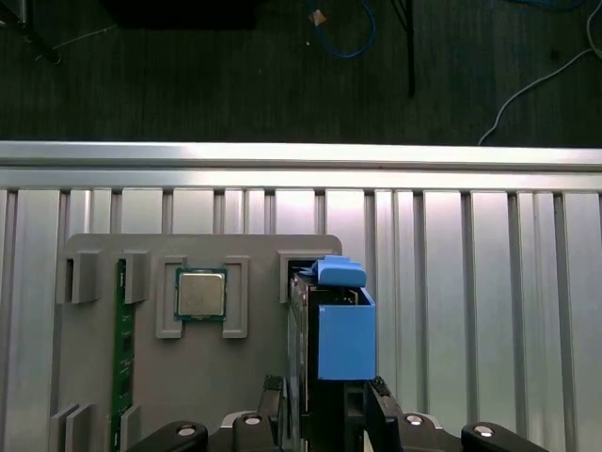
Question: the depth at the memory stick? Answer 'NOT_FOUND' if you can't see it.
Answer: about 25.2 cm

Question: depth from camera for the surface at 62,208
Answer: about 28.6 cm

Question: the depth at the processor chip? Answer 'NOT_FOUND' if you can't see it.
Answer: about 26.4 cm

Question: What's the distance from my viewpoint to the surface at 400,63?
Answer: about 116.7 cm

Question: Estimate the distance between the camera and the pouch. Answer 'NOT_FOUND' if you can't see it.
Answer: NOT_FOUND

